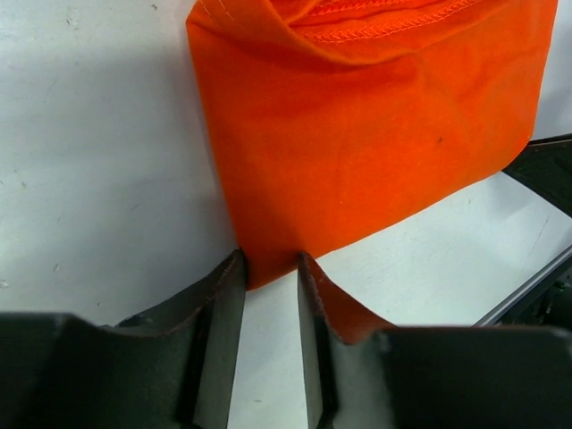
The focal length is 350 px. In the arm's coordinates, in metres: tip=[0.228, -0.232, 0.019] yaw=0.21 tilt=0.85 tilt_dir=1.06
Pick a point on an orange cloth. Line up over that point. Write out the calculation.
Orange cloth: at (354, 112)
Where the gripper would land: (270, 257)
Error right in the picture ≈ 0.039 m
Error up in the picture ≈ 0.060 m
Picture right, in the arm's axes = (cos(yaw), sin(yaw)) = (cos(0.21), sin(0.21)) = (0.978, 0.208)
Picture up, in the arm's axes = (-sin(yaw), cos(yaw)) = (-0.208, 0.978)
Move = error right * picture right + error up * picture up = 0.039 * (0.978, 0.208) + 0.060 * (-0.208, 0.978) = (0.026, 0.067) m
Goal = tip + move = (0.228, -0.232) + (0.026, 0.067) = (0.254, -0.165) m
Length of the move = sqrt(0.026^2 + 0.067^2) = 0.072 m
Already lined up (within 0.02 m)? 0.072 >= 0.02, so no
